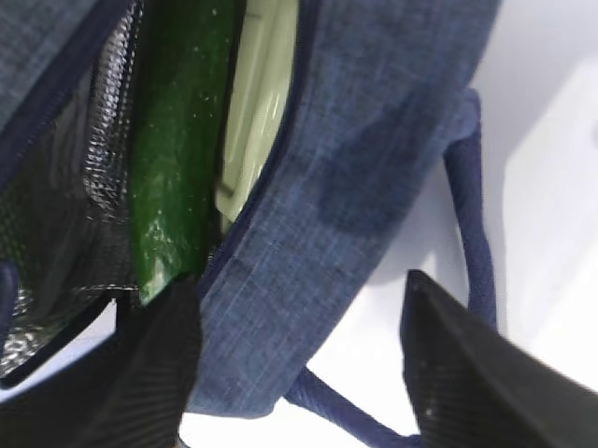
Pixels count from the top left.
Operator: Determine whether the surface at column 104, row 352 is located at a distance greater than 15 cm from the camera. Answer yes or no.
Robot: no
Operator: Estimate depth: the surface at column 173, row 344. Answer in centimetres.
Robot: The distance from the camera to the surface at column 173, row 344 is 9.7 cm.
Operator: The surface at column 510, row 20 is how far from the surface at column 571, row 284, in centimetres?
Robot: Taking depth into account, the surface at column 571, row 284 and the surface at column 510, row 20 are 11.1 cm apart.
Operator: The surface at column 564, row 36: more than 10 cm from the lens or not? Answer yes or no.
Robot: yes
Operator: Looking at this photo, what's the depth of the surface at column 420, row 367, in centimetres?
Robot: In this image, the depth of the surface at column 420, row 367 is roughly 10.2 cm.
Operator: Is the surface at column 443, row 419 further back in the scene than the surface at column 571, row 284? Answer yes or no.
Robot: no
Operator: Distance from the surface at column 104, row 352 to the surface at column 443, row 419, in centimetres?
Robot: Between the surface at column 443, row 419 and the surface at column 104, row 352, the distance is 6.5 cm.
